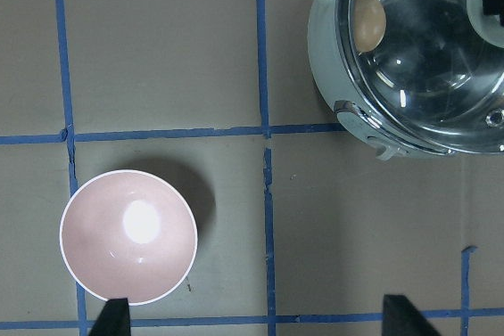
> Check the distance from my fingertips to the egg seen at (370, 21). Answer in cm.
approximately 34.7 cm
